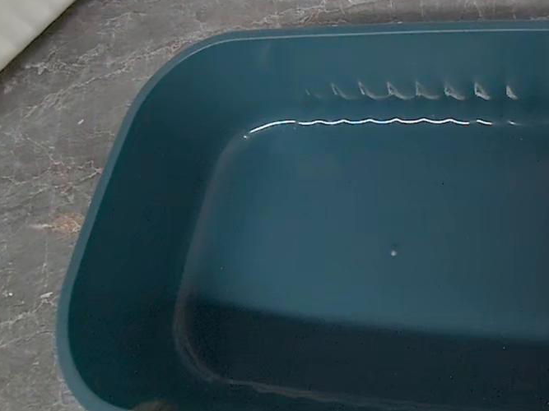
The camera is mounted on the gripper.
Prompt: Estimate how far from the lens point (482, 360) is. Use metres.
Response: 0.24

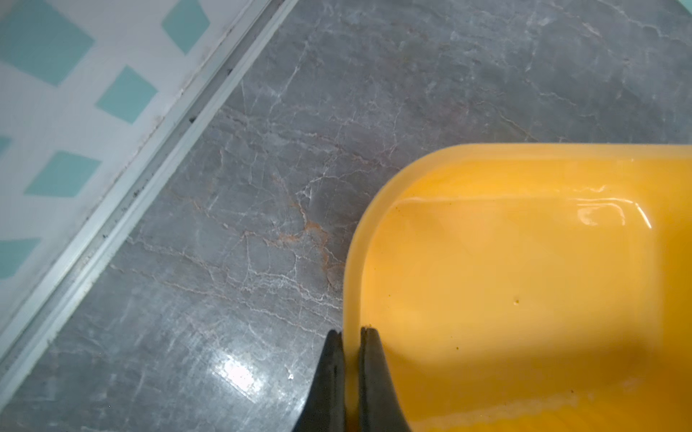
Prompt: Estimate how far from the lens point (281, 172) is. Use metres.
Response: 0.15

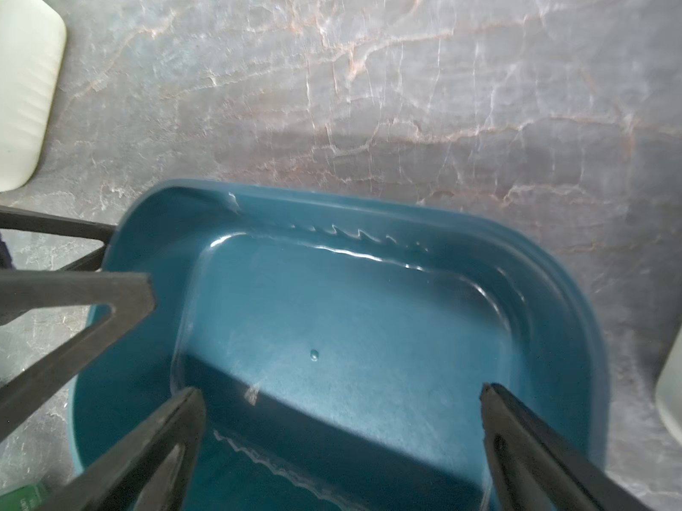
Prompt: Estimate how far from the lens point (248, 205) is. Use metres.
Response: 0.17

